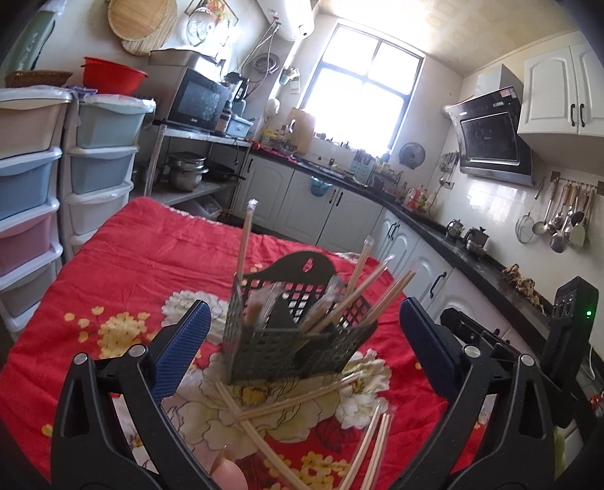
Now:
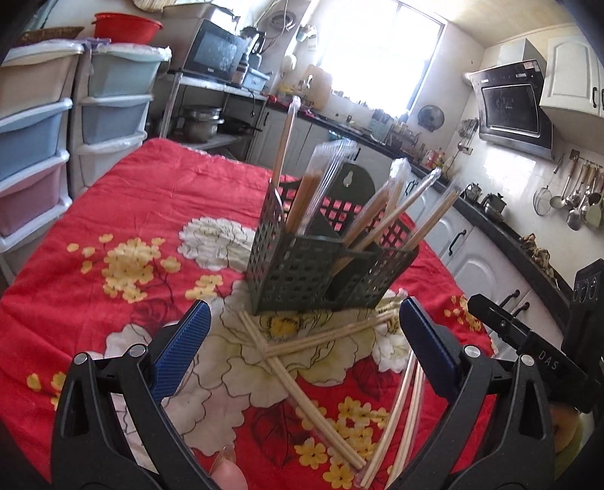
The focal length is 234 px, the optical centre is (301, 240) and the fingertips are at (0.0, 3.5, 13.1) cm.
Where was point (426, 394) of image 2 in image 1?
[389, 444]
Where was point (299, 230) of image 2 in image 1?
[257, 326]
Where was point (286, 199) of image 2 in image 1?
[251, 288]
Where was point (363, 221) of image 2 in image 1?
[321, 309]
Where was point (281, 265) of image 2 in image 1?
[246, 349]
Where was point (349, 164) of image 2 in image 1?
[309, 252]
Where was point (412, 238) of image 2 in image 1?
[370, 315]
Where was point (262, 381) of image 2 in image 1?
[236, 438]
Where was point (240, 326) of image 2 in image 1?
[217, 394]
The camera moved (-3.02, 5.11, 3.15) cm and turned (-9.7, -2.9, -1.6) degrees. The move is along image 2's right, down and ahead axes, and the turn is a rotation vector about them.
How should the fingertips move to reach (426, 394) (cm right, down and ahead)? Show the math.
In image 1: (389, 444)
Lens distortion: too large to triangulate
Estimated depth ≈ 20.3 cm
Right of the camera ≈ 14.9 cm
Down from the camera ≈ 18.4 cm
From the fingertips = (right, down, depth) - fingertips = (14.9, 18.4, 20.3) - (0.0, 3.5, 13.1) = (14.9, 14.9, 7.2) cm
Would closing now pinch that exact spot? no
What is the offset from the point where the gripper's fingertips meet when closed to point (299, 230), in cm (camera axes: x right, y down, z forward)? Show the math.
In image 1: (257, 326)
Lens distortion: too large to triangulate
Estimated depth ≈ 18.3 cm
Right of the camera = (x - centre x) · depth / focal length = (299 - 301) · 18.3 / 234 = -0.2 cm
Down from the camera = (y - centre y) · depth / focal length = (230 - 240) · 18.3 / 234 = -0.8 cm
From the fingertips = (right, down, depth) - fingertips = (-0.2, -0.8, 18.3) - (0.0, 3.5, 13.1) = (-0.2, -4.3, 5.2) cm
Would closing now pinch that exact spot? no
